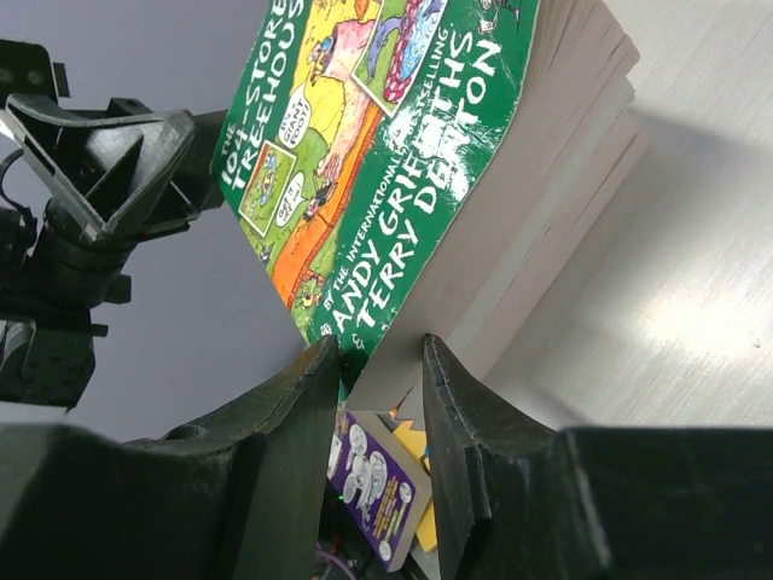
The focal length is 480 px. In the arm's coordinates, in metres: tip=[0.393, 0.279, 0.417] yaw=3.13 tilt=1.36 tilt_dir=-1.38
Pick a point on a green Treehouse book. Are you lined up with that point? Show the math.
Green Treehouse book: pixel (371, 114)
Spot straight below the gripper: (378, 346)
Gap right in the picture: about 0.020 m
Gap up in the picture: about 0.064 m
Picture right, in the arm's axes = (cos(yaw), sin(yaw)) = (cos(3.13), sin(3.13)) = (-1.000, 0.012)
Picture up, in the arm's axes = (-sin(yaw), cos(yaw)) = (-0.012, -1.000)
Move = gap right * picture right + gap up * picture up = 0.020 * (-1.000, 0.012) + 0.064 * (-0.012, -1.000) = (-0.021, -0.064) m
New position = tip + move = (0.393, 0.279) + (-0.021, -0.064) = (0.372, 0.215) m
Length of the move = sqrt((-0.021)^2 + (-0.064)^2) = 0.067 m
Lined up (within 0.02 m)? 0.067 >= 0.02, so no
